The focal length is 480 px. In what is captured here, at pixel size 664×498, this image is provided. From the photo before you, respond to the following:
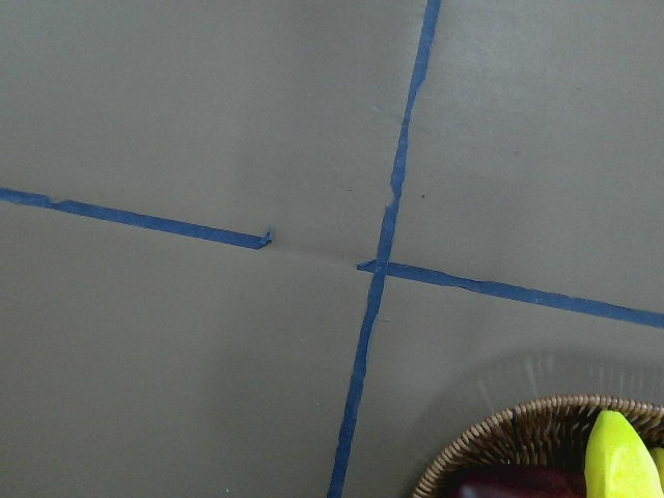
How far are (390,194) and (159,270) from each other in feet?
0.61

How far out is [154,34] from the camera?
1.278 feet

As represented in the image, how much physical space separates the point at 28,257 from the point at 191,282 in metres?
0.14

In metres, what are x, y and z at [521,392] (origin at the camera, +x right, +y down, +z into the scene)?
(0.131, 0.102, 0.335)

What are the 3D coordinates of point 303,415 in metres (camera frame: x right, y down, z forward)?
(-0.022, 0.123, 0.350)

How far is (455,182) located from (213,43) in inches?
8.71

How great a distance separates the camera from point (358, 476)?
34.2cm

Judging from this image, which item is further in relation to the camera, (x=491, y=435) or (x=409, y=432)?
(x=409, y=432)

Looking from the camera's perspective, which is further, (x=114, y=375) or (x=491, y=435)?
(x=114, y=375)

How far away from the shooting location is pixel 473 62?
360 millimetres

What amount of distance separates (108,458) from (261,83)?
0.31 meters

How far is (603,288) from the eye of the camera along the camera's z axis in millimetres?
336

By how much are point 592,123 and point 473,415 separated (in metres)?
0.23

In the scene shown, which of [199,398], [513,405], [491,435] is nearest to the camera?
[491,435]

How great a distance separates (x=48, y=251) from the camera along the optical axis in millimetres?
382

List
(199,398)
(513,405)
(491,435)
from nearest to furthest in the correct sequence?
(491,435) → (513,405) → (199,398)

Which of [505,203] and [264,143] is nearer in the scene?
[505,203]

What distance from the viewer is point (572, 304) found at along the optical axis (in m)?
0.34

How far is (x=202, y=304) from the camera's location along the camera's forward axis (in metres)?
0.36

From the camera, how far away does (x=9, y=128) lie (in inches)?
15.57

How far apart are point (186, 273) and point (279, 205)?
0.09 metres

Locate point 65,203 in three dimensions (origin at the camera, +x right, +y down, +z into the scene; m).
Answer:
(-0.214, -0.035, 0.384)

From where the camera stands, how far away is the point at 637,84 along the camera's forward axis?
346 mm
